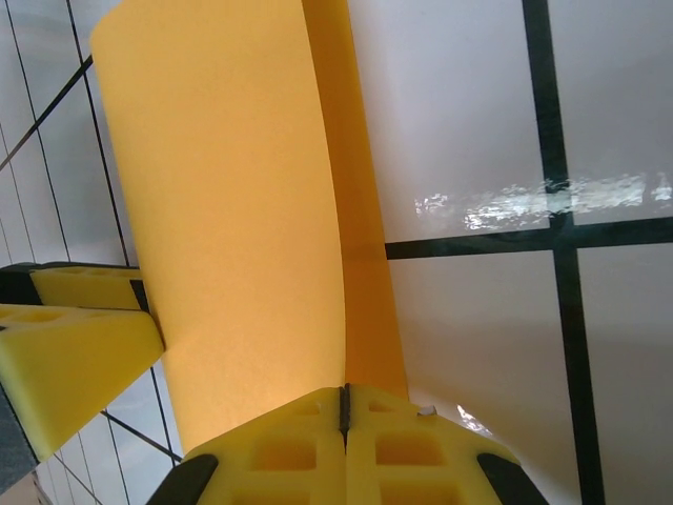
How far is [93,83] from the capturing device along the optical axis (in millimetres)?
195

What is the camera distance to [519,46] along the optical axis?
71 mm

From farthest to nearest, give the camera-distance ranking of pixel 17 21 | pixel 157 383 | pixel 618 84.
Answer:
pixel 17 21 > pixel 157 383 > pixel 618 84

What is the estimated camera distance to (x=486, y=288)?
0.084 meters

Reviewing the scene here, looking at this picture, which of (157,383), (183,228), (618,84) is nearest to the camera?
(618,84)

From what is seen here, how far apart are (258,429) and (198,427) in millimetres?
94

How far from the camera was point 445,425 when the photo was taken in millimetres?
71

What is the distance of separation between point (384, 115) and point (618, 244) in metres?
0.052

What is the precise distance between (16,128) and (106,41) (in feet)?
0.761

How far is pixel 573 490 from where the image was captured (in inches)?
3.15

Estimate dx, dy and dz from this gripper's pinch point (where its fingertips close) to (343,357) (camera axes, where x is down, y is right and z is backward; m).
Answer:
(-0.010, 0.000, -0.006)

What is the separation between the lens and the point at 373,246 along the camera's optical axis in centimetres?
9.8

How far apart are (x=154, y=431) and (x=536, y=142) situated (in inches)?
9.51

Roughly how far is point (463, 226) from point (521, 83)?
0.028 metres

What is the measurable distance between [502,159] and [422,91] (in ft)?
0.073

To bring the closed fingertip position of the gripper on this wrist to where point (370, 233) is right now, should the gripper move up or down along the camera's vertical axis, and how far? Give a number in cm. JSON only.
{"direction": "up", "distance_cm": 4.0}

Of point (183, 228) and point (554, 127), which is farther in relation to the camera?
point (183, 228)

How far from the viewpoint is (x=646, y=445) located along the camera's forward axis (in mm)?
70

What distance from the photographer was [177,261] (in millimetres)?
136

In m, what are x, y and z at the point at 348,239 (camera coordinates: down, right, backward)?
(-0.004, 0.003, -0.096)

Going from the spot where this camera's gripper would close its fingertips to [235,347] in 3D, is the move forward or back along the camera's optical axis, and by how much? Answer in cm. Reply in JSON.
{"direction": "forward", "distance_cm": 3.3}

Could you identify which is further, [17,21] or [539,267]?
[17,21]

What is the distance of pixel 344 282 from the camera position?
0.316ft

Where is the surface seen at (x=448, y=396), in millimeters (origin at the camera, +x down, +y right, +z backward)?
(32, 26, -95)

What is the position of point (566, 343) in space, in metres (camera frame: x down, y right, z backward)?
(0.016, 0.042, -0.076)

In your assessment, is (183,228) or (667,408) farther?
(183,228)

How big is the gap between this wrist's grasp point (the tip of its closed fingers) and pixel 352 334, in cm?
1.7
